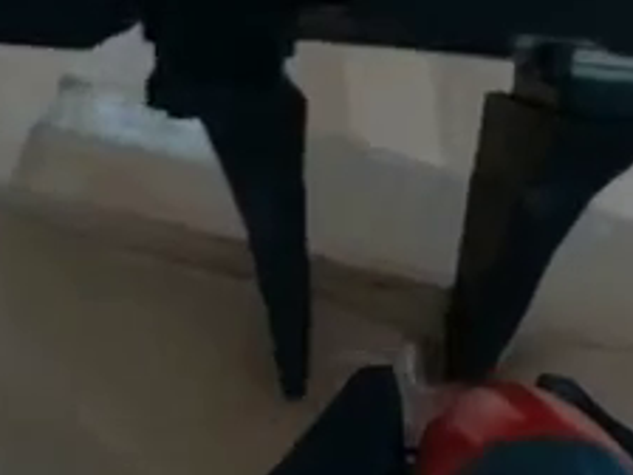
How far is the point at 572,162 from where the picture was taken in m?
0.206

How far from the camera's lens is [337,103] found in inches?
17.04

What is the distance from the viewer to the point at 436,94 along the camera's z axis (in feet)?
1.459

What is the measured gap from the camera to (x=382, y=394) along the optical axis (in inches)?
3.84

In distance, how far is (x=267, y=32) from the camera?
0.610 ft

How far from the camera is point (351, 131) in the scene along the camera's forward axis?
0.425 metres

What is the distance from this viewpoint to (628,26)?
5.48 inches

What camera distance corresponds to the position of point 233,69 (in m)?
0.190

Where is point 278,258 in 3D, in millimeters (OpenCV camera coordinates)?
(-8, 5, 216)

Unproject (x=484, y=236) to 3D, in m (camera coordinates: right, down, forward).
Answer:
(0.042, 0.000, 0.226)

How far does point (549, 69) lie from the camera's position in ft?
0.650
